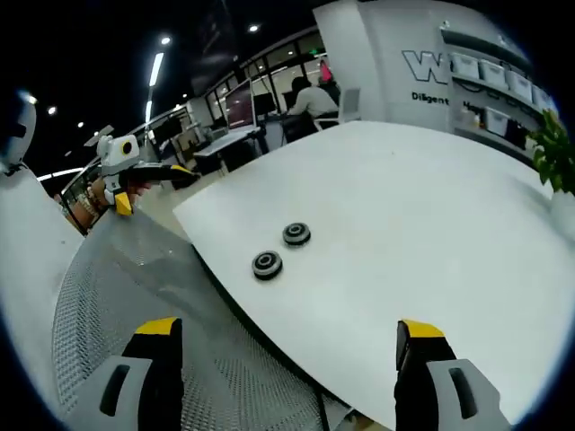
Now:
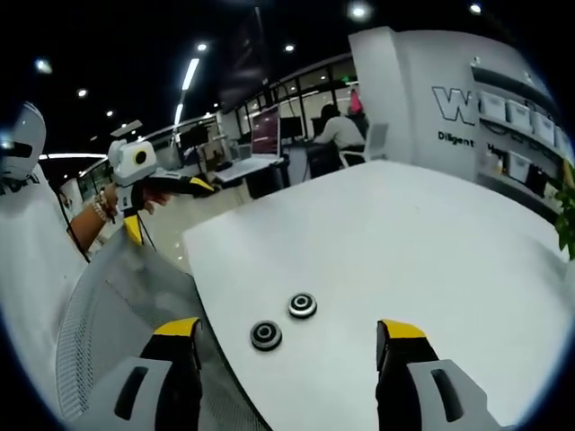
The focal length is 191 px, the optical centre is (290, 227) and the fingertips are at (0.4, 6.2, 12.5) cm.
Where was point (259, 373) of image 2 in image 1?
[265, 303]
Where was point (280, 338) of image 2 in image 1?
[281, 264]
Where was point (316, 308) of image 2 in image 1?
[310, 234]
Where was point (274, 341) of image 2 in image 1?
[275, 267]
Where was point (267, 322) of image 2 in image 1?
[266, 252]
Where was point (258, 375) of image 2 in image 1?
[264, 305]
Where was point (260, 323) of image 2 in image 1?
[261, 254]
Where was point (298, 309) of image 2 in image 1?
[293, 235]
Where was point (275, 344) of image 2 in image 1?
[276, 270]
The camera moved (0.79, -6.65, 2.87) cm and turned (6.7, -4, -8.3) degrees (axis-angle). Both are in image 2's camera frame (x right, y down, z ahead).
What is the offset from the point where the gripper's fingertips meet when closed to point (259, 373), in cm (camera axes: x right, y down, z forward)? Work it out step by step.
Match in image 1: (265, 303)
Lens distortion: too large to triangulate
Depth ≈ 18.5 cm
Right of the camera ≈ -3.9 cm
Down from the camera ≈ 18.3 cm
Offset = (right, down, depth) - fingertips = (-3.9, 18.3, 18.5) - (0.4, 6.2, 12.5) = (-4.3, 12.1, 6.0) cm
Would closing now pinch that exact spot? no
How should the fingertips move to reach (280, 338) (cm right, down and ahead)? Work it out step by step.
Match in image 1: (281, 264)
Lens distortion: too large to triangulate
Depth ≈ 22.2 cm
Right of the camera ≈ -1.2 cm
Down from the camera ≈ 14.7 cm
Offset = (right, down, depth) - fingertips = (-1.2, 14.7, 22.2) - (0.4, 6.2, 12.5) = (-1.6, 8.5, 9.7) cm
Would closing now pinch that exact spot? no
